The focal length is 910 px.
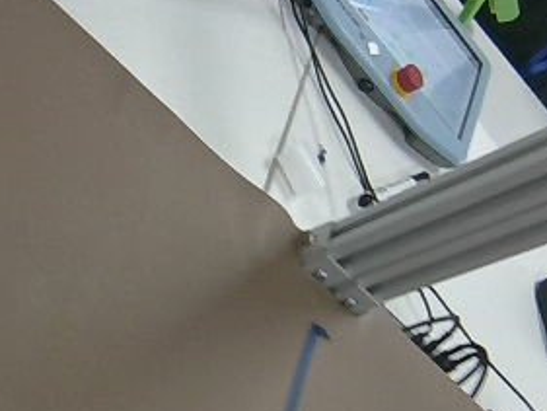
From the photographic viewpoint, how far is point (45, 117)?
0.493 metres

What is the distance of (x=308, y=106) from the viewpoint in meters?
0.854

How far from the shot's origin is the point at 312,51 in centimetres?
88.8

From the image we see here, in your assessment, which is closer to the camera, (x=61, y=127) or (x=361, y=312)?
(x=61, y=127)

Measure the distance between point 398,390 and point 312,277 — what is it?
13.6 cm

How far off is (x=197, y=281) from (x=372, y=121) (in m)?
0.414

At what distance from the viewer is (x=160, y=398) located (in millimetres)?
509

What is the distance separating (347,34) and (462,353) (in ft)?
1.057

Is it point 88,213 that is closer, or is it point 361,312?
point 88,213

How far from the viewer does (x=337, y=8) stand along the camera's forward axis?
2.973ft

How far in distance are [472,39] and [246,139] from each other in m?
0.450

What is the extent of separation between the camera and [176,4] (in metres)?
0.732

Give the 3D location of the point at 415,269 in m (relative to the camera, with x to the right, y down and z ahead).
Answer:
(0.092, 0.042, 0.605)

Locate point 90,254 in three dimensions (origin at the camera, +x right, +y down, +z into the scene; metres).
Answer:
(-0.101, 0.026, 0.494)

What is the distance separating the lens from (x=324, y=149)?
848 millimetres

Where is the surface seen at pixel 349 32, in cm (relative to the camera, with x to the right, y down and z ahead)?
(7.1, -16.5, 91.1)

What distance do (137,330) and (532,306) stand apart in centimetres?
62.4

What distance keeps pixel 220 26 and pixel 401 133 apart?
262 millimetres

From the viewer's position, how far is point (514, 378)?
93.3 centimetres

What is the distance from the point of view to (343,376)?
2.201 ft
